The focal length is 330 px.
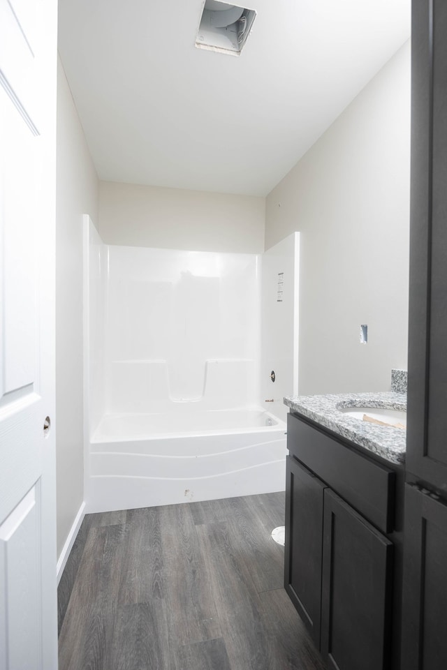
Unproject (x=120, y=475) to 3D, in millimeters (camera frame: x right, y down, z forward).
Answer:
(-700, 956, 2252)

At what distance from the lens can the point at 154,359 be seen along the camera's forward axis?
3213mm

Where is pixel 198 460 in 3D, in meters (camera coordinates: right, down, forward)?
(-0.18, 0.89, 2.35)

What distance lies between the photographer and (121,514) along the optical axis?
2178 millimetres

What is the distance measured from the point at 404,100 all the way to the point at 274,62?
2.16ft

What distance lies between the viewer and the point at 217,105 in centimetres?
198

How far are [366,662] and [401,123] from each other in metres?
2.03

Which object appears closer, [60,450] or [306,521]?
[306,521]

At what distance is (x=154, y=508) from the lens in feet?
7.37

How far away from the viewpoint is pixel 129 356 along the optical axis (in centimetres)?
316

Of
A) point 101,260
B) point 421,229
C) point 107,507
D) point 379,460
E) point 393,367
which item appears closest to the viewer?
point 421,229

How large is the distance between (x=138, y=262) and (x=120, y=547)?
231 cm

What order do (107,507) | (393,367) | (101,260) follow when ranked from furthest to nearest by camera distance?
(101,260), (107,507), (393,367)

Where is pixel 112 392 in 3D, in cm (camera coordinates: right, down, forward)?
(-105, 54, 312)

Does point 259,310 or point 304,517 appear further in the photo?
point 259,310

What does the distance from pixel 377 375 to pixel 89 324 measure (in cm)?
186

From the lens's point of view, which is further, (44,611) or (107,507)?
(107,507)

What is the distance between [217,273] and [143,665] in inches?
111

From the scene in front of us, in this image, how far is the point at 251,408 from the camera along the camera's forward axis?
11.1ft

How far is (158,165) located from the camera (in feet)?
8.93

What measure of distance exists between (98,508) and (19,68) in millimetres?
2316

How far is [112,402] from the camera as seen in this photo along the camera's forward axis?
312 cm

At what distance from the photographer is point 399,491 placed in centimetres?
80
